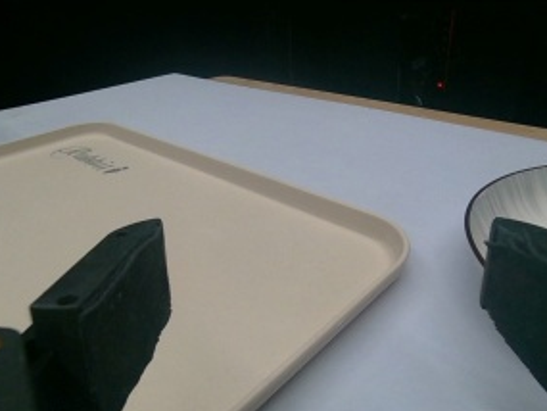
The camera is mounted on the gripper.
The distance from the camera to the spot at pixel (210, 185) is 312 millimeters.
Between the spot at pixel (446, 294) and the spot at pixel (200, 112), the lens is nearest to the spot at pixel (446, 294).
Weighing the spot at pixel (116, 365) against the spot at pixel (396, 325) for camera distance, the nearer is the spot at pixel (116, 365).
Straight-line distance, the spot at pixel (446, 294) to the spot at pixel (210, 185): 183 millimeters.
The distance between the camera and the spot at pixel (509, 294) comes out to 83 millimeters.
The depth of the spot at pixel (453, 231) is 243 millimeters.
The real-world distance between the spot at pixel (453, 231) and the spot at pixel (200, 112) is approximately 347 millimeters.
